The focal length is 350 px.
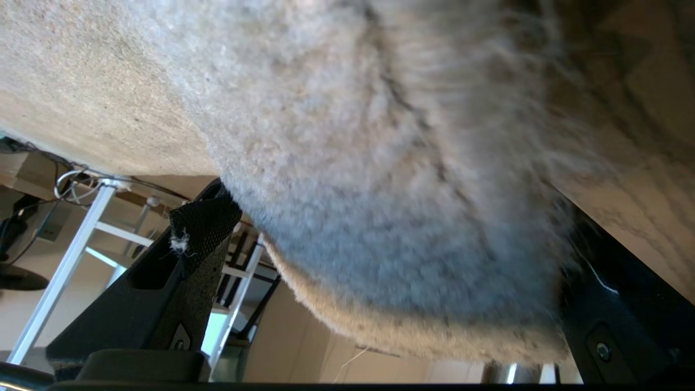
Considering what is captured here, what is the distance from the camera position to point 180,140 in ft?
1.109

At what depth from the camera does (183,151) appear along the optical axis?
38.3 cm

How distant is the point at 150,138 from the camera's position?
36.7 cm
